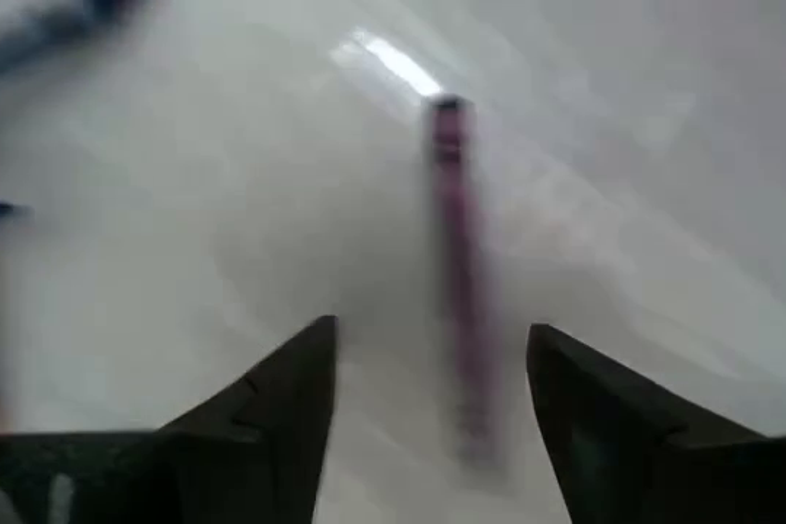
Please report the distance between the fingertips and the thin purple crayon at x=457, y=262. 0.022 m, roughly.
